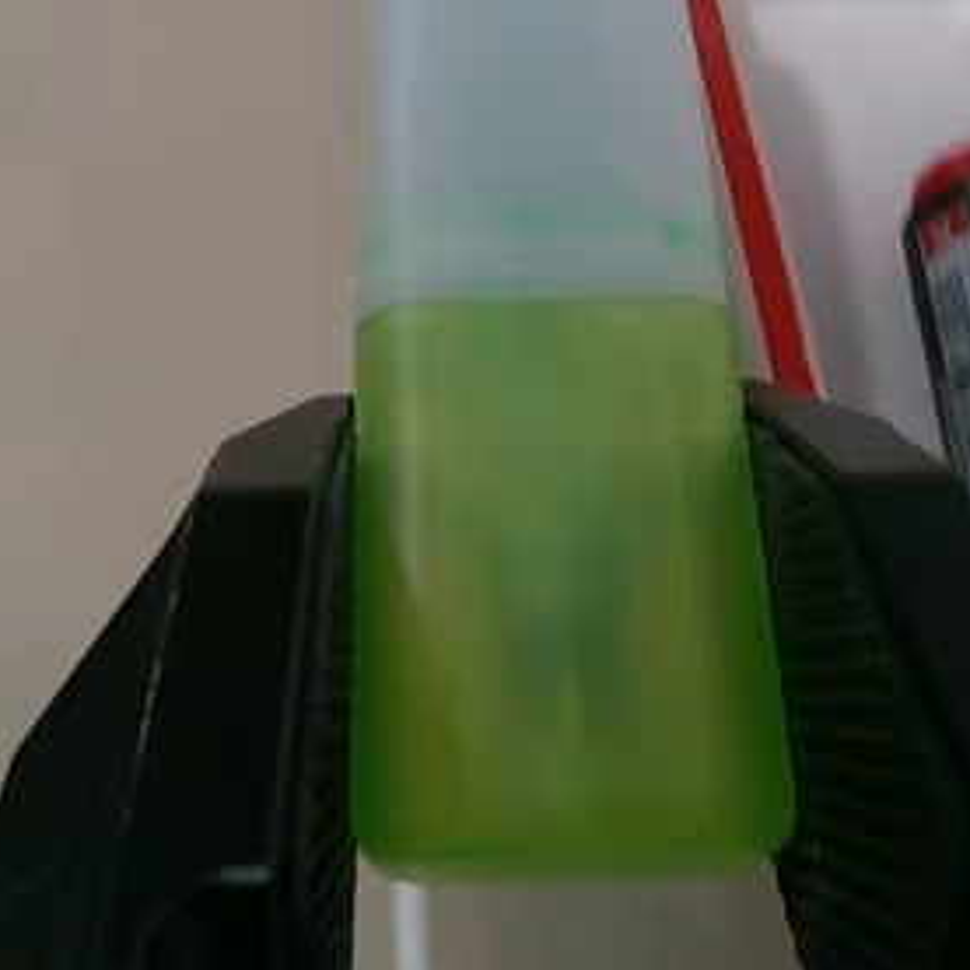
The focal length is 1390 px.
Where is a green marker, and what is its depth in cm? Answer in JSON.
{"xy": [565, 681], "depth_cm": 8.1}
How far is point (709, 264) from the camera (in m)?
0.10
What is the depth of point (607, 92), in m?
0.10
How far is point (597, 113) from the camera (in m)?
0.10
